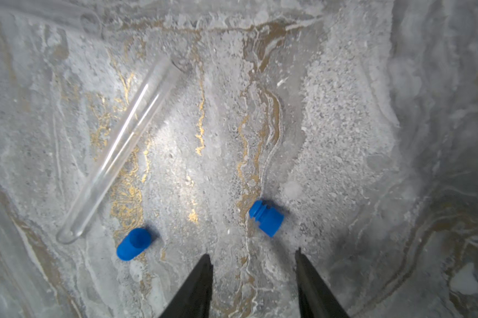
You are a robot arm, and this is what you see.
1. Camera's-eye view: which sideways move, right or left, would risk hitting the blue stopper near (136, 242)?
left
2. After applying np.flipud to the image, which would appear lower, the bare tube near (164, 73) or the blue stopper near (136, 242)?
the bare tube
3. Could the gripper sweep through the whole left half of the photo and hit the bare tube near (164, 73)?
yes
